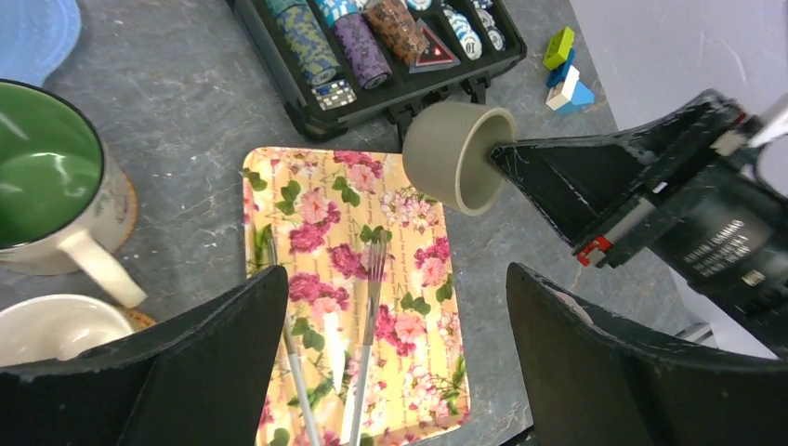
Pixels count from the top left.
Which vertical line of a 3x3 composition grid lies closer to the green-lined mug: right or left? -> left
Sorting the image centre and the green-lined mug by x ascending, which comes first, the centre or the object? -> the object
